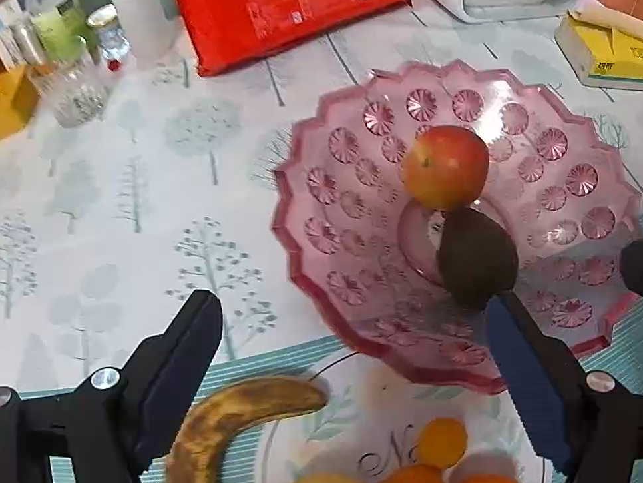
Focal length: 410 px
Ranking the objects by how close they appear to the image's bottom edge, closest first, does the dark avocado at (476,260) rank above the brown-spotted banana at (218,432)? -> No.
In an unmirrored copy of the camera image, which side of the brown-spotted banana at (218,432) would the dark avocado at (476,260) appear on: left or right? -> Right.
If the image were mistakenly rotated a full 360 degrees, which side of centre would the dark avocado at (476,260) land on, left or right? -> Right.
To put a marker next to the red apple at (444,166) on the side farthest from the brown-spotted banana at (218,432), should it go on the left or right of the red apple at (444,166) in the photo? -> Right.
Suppose a fan blew on the yellow tissue box at (611,52) from the side that faces away from the centre of the picture. Which way would it get pushed, left or right? -> Left.
A crop window starts centred on the image; to bring it closer to the red apple at (444,166), should it slide right or left? -> Right.
